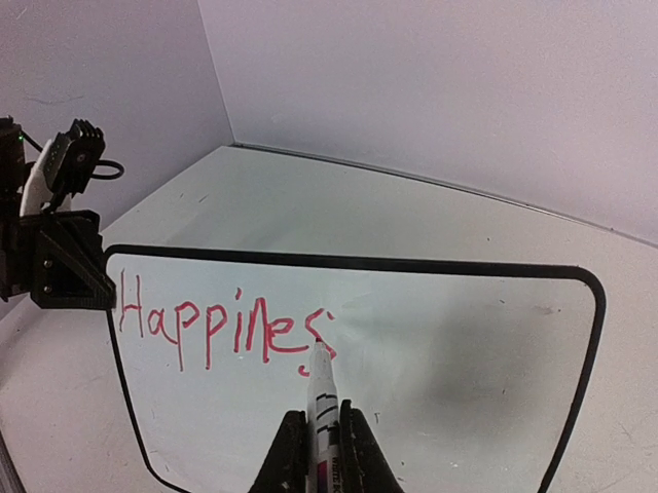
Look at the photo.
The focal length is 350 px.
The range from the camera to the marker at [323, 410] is 91 millimetres.
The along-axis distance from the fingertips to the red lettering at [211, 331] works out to 88 millimetres.
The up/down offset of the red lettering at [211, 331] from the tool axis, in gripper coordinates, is 40 millimetres down.
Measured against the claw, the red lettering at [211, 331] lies left.
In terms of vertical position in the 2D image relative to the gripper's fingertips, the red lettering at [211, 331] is further up.
